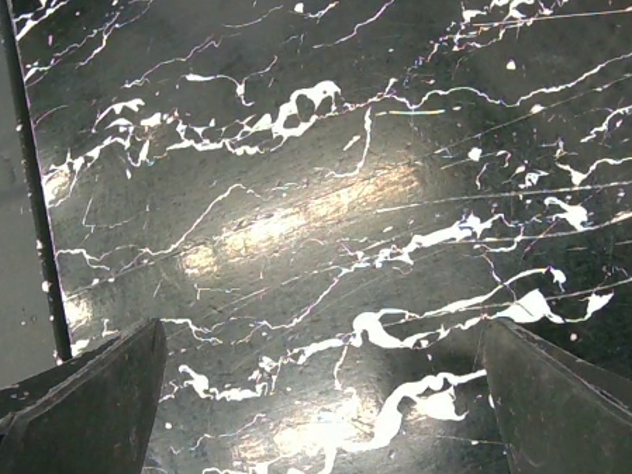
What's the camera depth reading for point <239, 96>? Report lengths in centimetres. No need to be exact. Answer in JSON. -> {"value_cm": 33}
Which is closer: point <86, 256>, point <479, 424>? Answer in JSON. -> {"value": "point <479, 424>"}
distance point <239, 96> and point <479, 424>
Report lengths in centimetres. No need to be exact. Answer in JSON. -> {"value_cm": 22}
